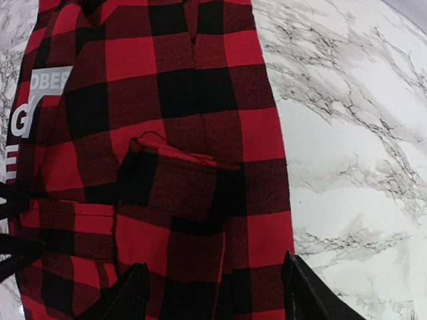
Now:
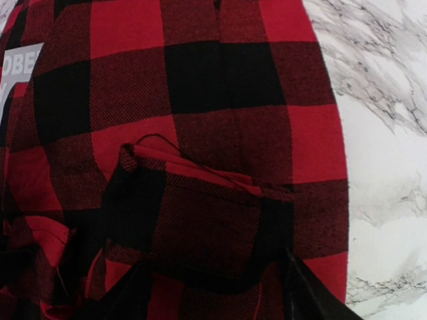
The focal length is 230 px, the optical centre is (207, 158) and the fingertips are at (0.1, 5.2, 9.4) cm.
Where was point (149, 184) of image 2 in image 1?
[149, 161]
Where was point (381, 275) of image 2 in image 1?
[328, 233]
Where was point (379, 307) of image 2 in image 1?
[332, 260]
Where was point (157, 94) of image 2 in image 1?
[152, 105]
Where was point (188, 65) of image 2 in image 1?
[172, 86]
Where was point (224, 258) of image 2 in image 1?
[195, 206]
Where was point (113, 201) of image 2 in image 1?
[125, 174]
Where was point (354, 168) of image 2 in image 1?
[296, 150]
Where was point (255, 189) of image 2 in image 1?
[213, 163]
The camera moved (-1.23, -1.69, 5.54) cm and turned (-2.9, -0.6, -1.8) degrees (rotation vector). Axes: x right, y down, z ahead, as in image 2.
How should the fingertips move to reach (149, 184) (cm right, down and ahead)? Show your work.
Same point in image 1: (149, 161)
Lens distortion: small
With the camera's turn undone = (149, 161) rotated by (2.9, 0.6, 1.8) degrees = (152, 148)
Disparity in y = 148 - 184 = -36 px
Pixels from centre = 148 - 158 = -10 px
Depth = (focal length * move down - pixels from centre * move ahead) / disparity = (230 * (-1.69) - (-10) * 5.54) / (-36) = (-388.7 - (-55.4)) / (-36) = -333.3 / (-36) = 9.3 cm
Right of the camera = (x - centre x) * depth / focal length = (149 - 207) * 9.3 / 230 = -2.3 cm
Down from the camera = (y - centre y) * depth / focal length = (184 - 158) * 9.3 / 230 = 1.1 cm
Offset = (right, down, depth) - fingertips = (-2.3, 1.1, 9.3) - (0.1, 5.2, 9.4) = (-2.4, -4.1, -0.1) cm
Is that point where the fingertips would close? no
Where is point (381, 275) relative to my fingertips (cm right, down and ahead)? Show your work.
Same point in image 1: (328, 233)
Lens distortion: too large to triangulate
Estimated depth: about 9.7 cm
Right of the camera: about 10.3 cm
Down from the camera: about 7.0 cm
Offset = (right, down, depth) - fingertips = (10.3, 7.0, 9.7) - (0.1, 5.2, 9.4) = (10.2, 1.8, 0.3) cm
Is that point where the fingertips would close? no
